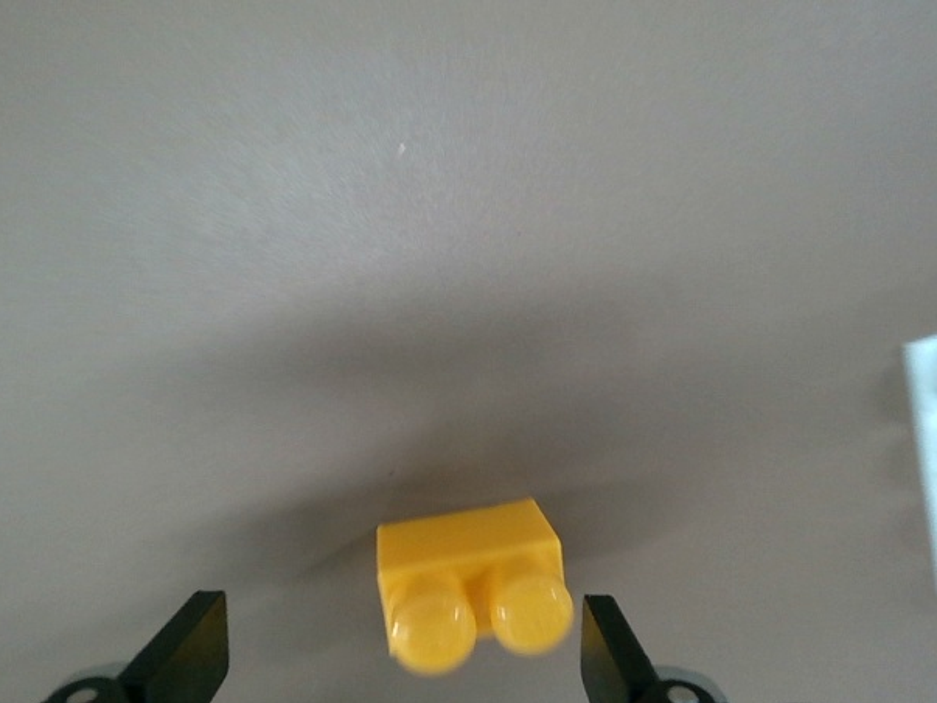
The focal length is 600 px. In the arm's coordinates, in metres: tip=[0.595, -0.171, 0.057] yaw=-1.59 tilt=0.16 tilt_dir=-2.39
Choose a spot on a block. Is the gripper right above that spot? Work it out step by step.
Block: at (465, 576)
Spot straight below the gripper: (397, 506)
Gap right in the picture ≈ 0.020 m
Gap up in the picture ≈ -0.010 m
Picture right, in the arm's axes = (cos(yaw), sin(yaw)) = (cos(-1.59), sin(-1.59)) = (-0.019, -1.000)
Picture up, in the arm's axes = (-sin(yaw), cos(yaw)) = (1.000, -0.019)
Move = gap right × picture right + gap up × picture up = 0.020 × (-0.019, -1.000) + (-0.010) × (1.000, -0.019) = (-0.010, -0.020) m
Goal = tip + move = (0.595, -0.171) + (-0.010, -0.020) = (0.585, -0.191) m
Length of the move = √((-0.010)² + (-0.020)²) = 0.022 m
Lined up (within 0.02 m)? 0.022 ≥ 0.02, so no
